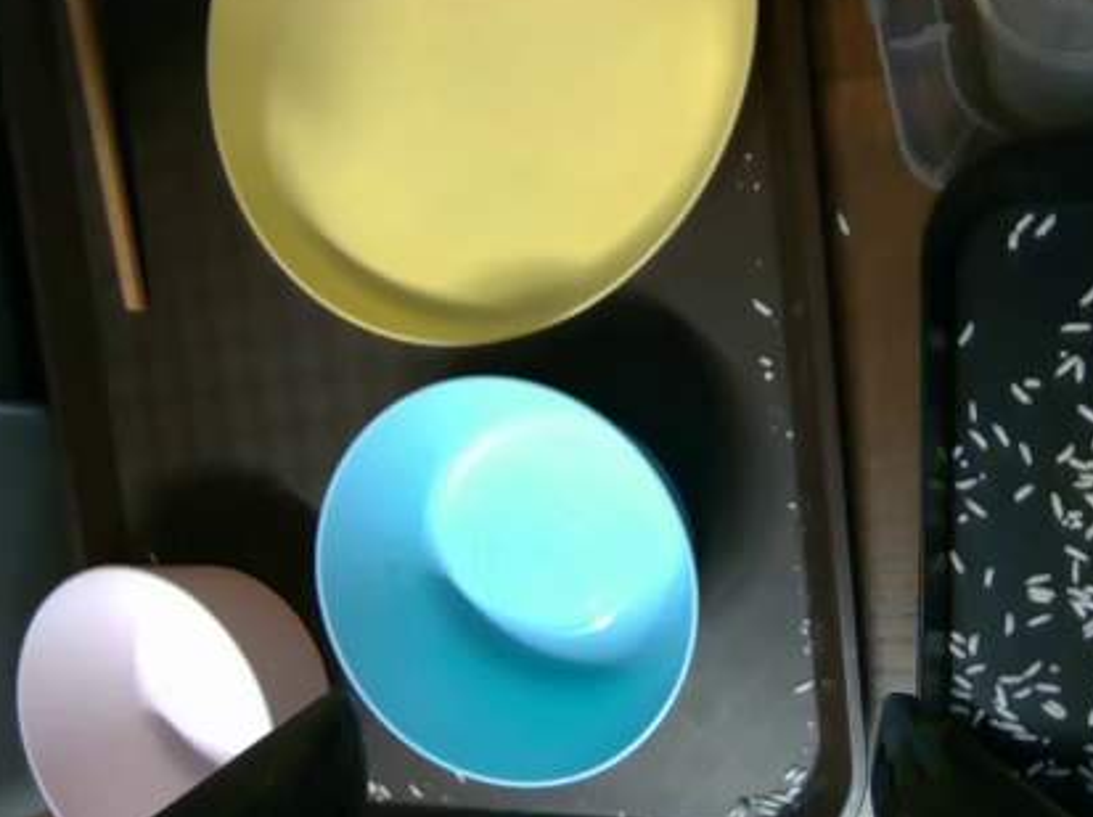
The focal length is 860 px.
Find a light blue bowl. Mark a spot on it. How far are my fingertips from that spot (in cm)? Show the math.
Where the fingertips would meet: pixel (606, 768), depth ~ 9.5 cm
Light blue bowl: pixel (512, 577), depth ~ 29.2 cm
Ahead = object depth - fingertip depth = 29.2 - 9.5 = 19.7 cm
Right of the fingertips ~ -3.2 cm
Down from the fingertips ~ 0.7 cm
Straight-line distance = sqrt(ahead**2 + right**2 + down**2) = sqrt(19.7**2 + (-3.2)**2 + 0.7**2) = 20.0 cm
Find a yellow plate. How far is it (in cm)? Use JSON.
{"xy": [475, 128], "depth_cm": 27.6}
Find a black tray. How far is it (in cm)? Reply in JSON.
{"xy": [1014, 352], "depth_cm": 23.7}
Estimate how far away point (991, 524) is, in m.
0.24
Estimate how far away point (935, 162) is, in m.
0.24
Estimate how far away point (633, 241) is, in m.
0.26
